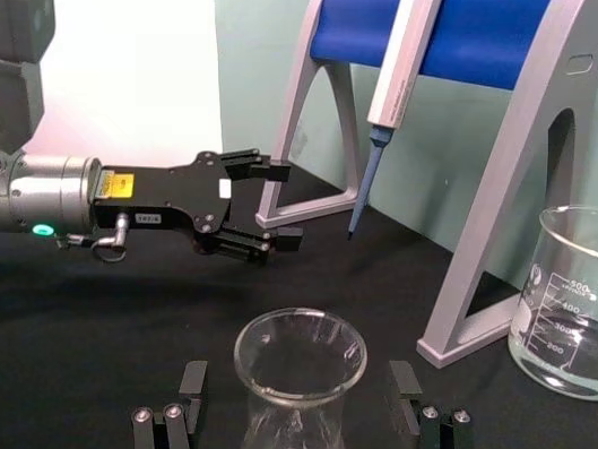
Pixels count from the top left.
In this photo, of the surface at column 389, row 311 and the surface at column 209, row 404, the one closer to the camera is the surface at column 209, row 404.
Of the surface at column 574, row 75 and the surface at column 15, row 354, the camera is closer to the surface at column 574, row 75.
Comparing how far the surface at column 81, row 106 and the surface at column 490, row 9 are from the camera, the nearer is the surface at column 490, row 9.
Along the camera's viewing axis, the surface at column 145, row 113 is 98.0 centimeters out.
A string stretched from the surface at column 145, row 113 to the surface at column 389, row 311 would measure 78.1 centimeters.
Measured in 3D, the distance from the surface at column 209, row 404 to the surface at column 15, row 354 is 17.0 centimeters.
